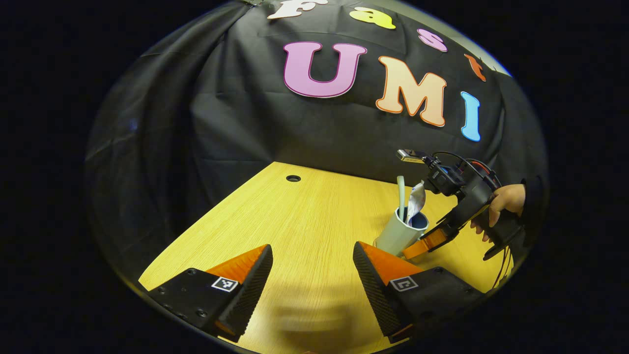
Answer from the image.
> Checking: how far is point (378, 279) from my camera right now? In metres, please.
Looks like 0.079 metres.
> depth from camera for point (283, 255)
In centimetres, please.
Depth: 24.2 centimetres.
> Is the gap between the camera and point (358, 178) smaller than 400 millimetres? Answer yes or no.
no
